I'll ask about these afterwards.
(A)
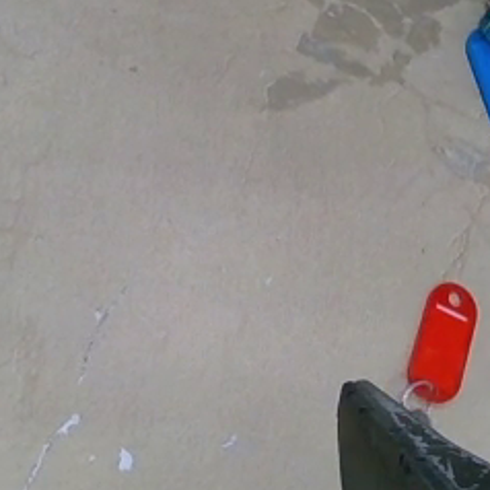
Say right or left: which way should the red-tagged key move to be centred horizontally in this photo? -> left
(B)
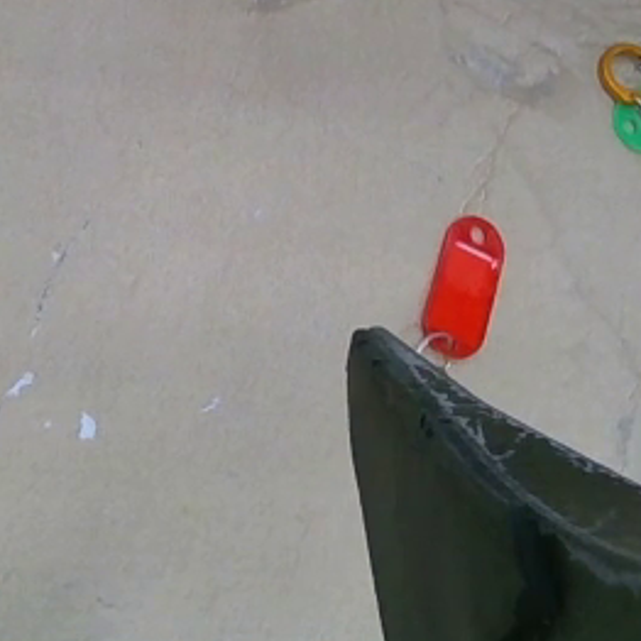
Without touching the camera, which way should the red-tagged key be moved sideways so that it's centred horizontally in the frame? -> left
